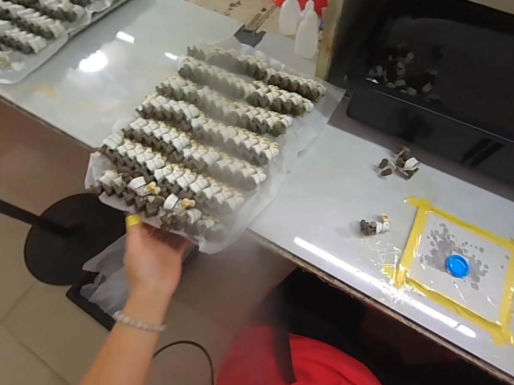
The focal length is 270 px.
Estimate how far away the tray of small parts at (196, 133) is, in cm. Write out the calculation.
Endpoints: (270, 58), (147, 223)
Real size ≈ 33.1 cm
Size in pixels = √((270 - 147)² + (223 - 58)²) = 206 px
Depth = focal length · real size / size in pixels = 270 · 33.1 / 206 = 43.4 cm
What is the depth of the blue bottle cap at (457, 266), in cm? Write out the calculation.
Endpoints: (445, 266), (469, 266)
Real size ≈ 3.3 cm
Size in pixels = 469 - 445 = 24 px
Depth = focal length · real size / size in pixels = 270 · 3.3 / 24 = 37.1 cm
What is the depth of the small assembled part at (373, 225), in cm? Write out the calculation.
Endpoints: (359, 229), (390, 222)
Real size ≈ 4.6 cm
Size in pixels = √((390 - 359)² + (229 - 222)²) = 32 px
Depth = focal length · real size / size in pixels = 270 · 4.6 / 32 = 38.8 cm
